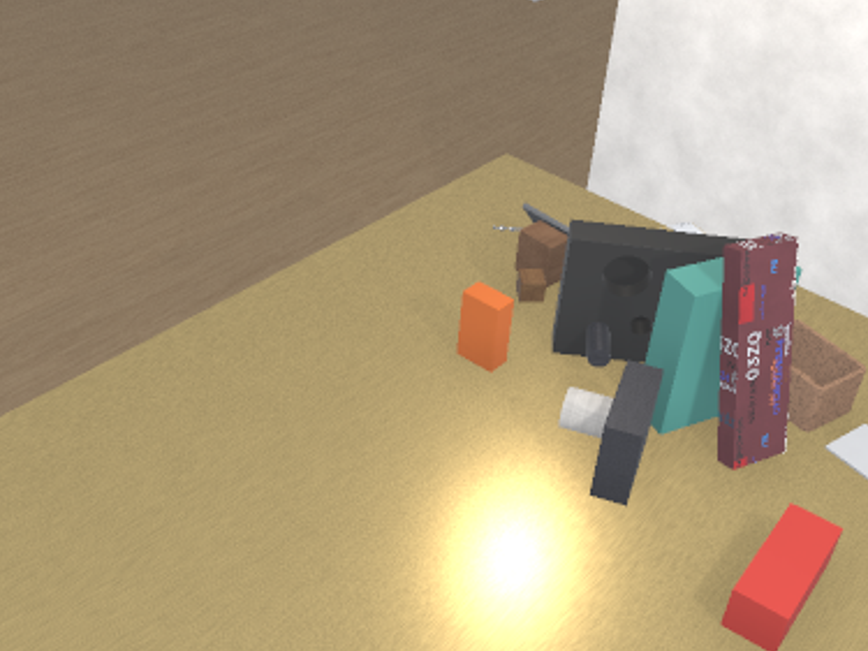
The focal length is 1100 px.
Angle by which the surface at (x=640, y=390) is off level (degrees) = 1
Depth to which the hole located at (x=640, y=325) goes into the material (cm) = 2
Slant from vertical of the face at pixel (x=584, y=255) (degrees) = 0
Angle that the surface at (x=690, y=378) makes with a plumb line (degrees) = 0
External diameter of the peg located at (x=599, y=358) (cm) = 2
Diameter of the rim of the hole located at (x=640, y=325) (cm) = 2
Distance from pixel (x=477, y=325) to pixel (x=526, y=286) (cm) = 12
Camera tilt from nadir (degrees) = 54
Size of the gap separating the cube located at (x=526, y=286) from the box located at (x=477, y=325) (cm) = 9
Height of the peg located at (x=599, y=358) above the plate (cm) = 4
